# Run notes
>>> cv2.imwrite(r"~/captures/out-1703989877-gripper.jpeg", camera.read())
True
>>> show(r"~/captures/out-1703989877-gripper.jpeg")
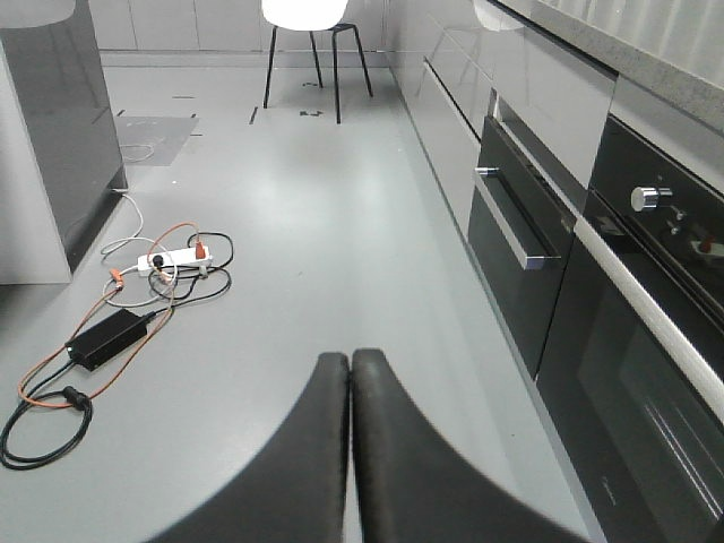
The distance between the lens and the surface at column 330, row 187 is 2.3 meters.
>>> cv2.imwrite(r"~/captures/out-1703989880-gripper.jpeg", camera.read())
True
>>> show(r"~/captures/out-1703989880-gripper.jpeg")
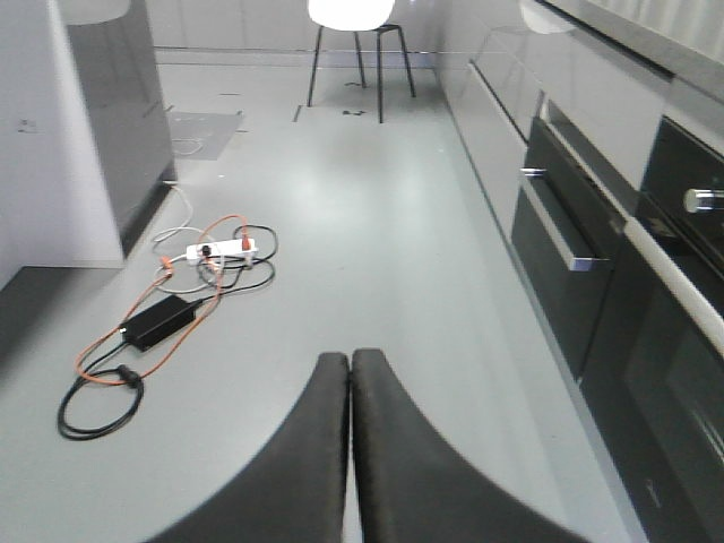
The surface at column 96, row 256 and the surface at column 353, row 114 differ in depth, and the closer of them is the surface at column 96, row 256.
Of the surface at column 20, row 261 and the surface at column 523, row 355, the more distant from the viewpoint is the surface at column 20, row 261.
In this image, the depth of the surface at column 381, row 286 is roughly 1.7 meters.
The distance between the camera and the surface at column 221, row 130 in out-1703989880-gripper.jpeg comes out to 2.9 meters.
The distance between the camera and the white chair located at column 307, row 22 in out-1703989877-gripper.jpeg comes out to 2.7 meters.
